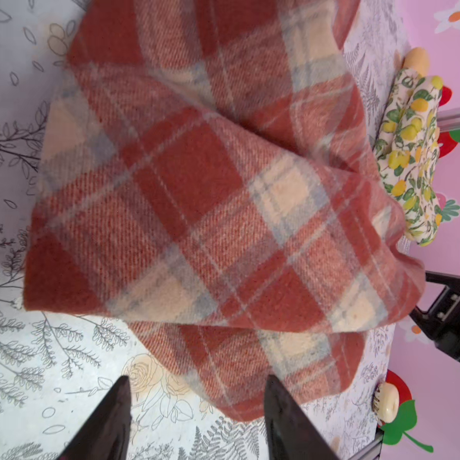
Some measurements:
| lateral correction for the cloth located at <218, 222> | Right |
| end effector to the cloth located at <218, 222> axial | 59 mm |
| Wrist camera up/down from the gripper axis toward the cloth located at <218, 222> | Up |
